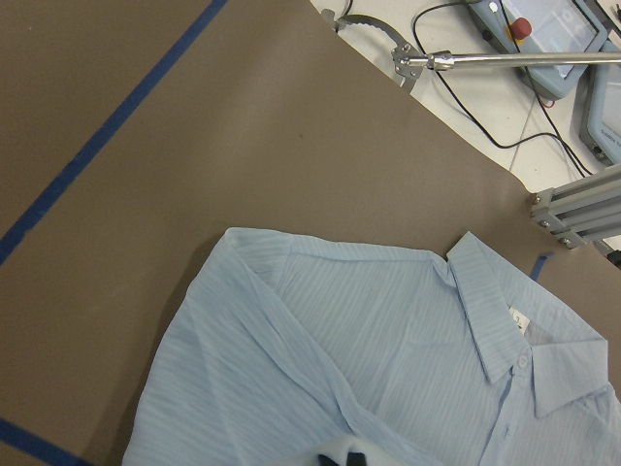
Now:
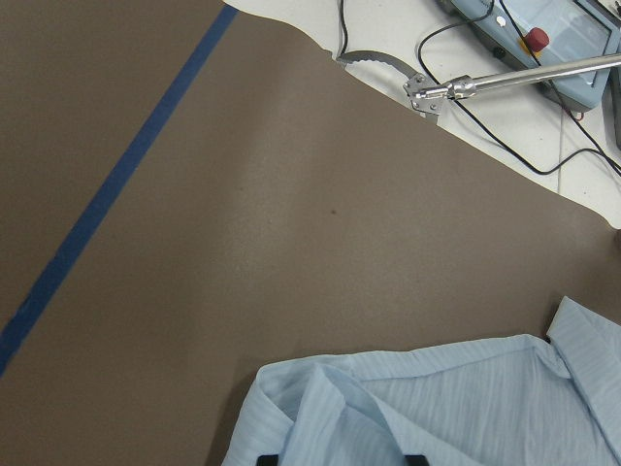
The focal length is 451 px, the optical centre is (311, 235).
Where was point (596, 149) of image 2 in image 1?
[555, 134]
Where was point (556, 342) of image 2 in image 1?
[451, 261]
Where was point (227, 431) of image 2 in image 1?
[199, 262]
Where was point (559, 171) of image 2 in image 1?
[517, 147]
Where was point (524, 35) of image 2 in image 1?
[511, 23]
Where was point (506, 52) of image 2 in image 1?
[493, 36]
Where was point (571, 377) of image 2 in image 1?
[456, 286]
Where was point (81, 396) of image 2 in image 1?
[108, 219]
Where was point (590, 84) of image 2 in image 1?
[563, 77]
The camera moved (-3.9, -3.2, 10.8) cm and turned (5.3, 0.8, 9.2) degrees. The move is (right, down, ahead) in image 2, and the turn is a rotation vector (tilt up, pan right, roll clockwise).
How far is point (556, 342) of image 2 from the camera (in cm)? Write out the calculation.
Match in image 1: (451, 261)
Lens distortion: small
With the camera's turn undone = (451, 261) rotated by (-5.3, -0.8, -9.2) degrees = (451, 280)
Shift in x = 451 - 556 = -105 px
Pixels from centre = 451 - 311 = 140 px
Depth = (focal length * move right - pixels from centre * move ahead) / shift = (451 * (-3.9) - 140 * 10.8) / (-105) = (-1758.9 - 1512) / (-105) = -3270.9 / (-105) = 31.2 cm
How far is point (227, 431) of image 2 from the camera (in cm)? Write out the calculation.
Match in image 1: (199, 262)
Lens distortion: small
With the camera's turn undone = (199, 262) rotated by (-5.3, -0.8, -9.2) degrees = (200, 323)
Shift in y = 323 - 431 = -108 px
Pixels from centre = 323 - 235 = 88 px
Depth = (focal length * move down - pixels from centre * move ahead) / shift = (451 * (-3.2) - 88 * 10.8) / (-108) = (-1443.2 - 950.4) / (-108) = -2393.6 / (-108) = 22.2 cm
